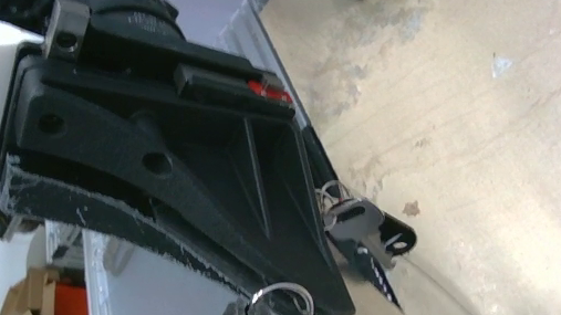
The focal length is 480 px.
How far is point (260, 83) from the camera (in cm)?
18.8
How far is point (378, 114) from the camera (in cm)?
47.6
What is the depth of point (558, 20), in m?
0.360
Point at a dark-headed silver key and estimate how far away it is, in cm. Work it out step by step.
Pixel: (354, 217)
Opposite edges: (358, 241), (378, 208)
Size in the image = √((378 − 358)² + (241 − 208)²) = 39 px
Actual size ≈ 1.8 cm
Depth = focal length × actual size / size in the image = 480 × 1.8 / 39 = 22.2 cm
